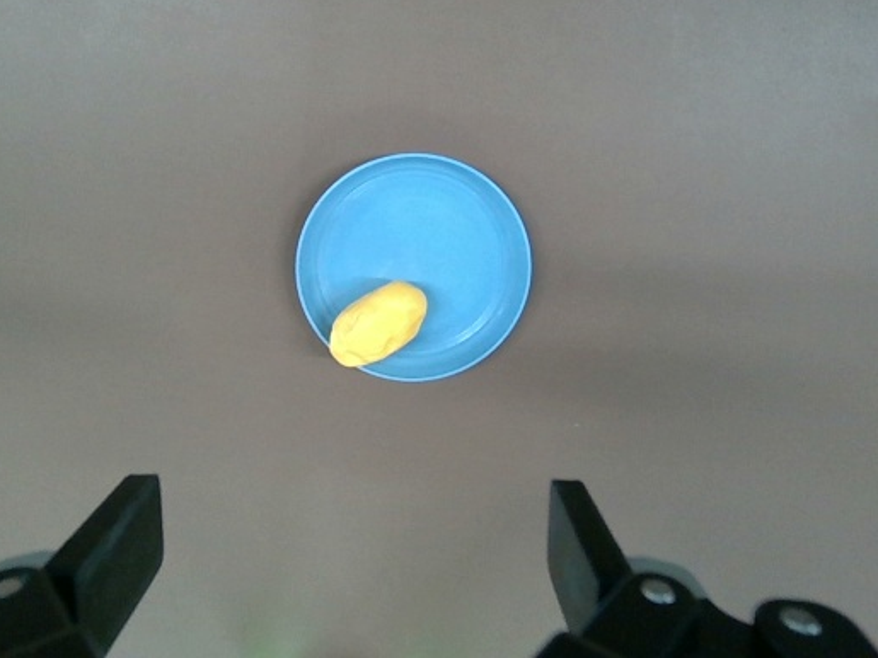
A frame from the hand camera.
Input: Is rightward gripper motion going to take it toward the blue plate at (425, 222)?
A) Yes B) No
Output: A) Yes
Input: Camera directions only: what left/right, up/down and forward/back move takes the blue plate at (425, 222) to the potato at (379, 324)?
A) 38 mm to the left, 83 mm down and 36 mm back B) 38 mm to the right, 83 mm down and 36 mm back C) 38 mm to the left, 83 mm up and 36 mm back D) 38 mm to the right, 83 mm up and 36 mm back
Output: A) 38 mm to the left, 83 mm down and 36 mm back
